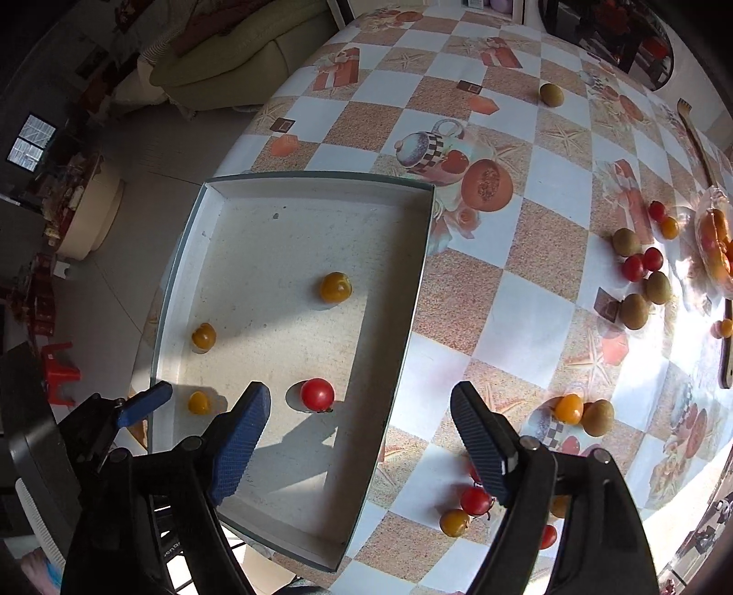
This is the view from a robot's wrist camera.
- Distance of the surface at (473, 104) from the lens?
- 20.2 cm
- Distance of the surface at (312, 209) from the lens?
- 22.0 cm
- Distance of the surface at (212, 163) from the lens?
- 106.5 cm
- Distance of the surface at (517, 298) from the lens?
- 17.4 cm
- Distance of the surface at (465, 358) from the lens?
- 17.9 cm
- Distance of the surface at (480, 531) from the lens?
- 15.3 cm
